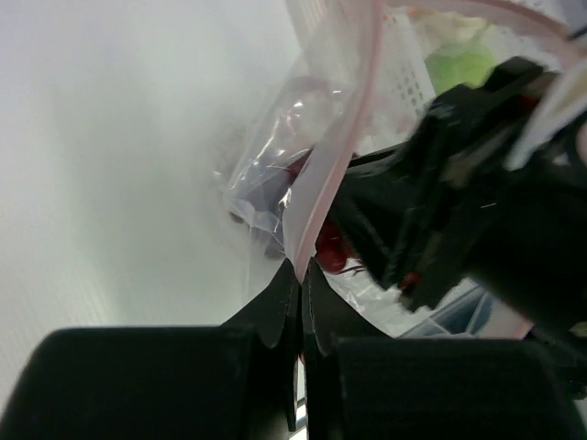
As seen in the photo, which lies farther from the camera: the spot at pixel x=60, y=285 or the spot at pixel x=503, y=67? Format: JSON Answer: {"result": "spot at pixel x=60, y=285"}
From where the camera stands, is the spot at pixel x=382, y=349 or the spot at pixel x=15, y=227 closer? Format: JSON Answer: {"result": "spot at pixel x=382, y=349"}
Which one is closer to the lens, the spot at pixel x=94, y=141 or the spot at pixel x=355, y=214, in this image? Format: JSON Answer: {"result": "spot at pixel x=355, y=214"}
how far away is the spot at pixel x=15, y=227 from the spot at pixel x=60, y=285
Use inches. No need to be exact. Format: JSON Answer: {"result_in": 2}
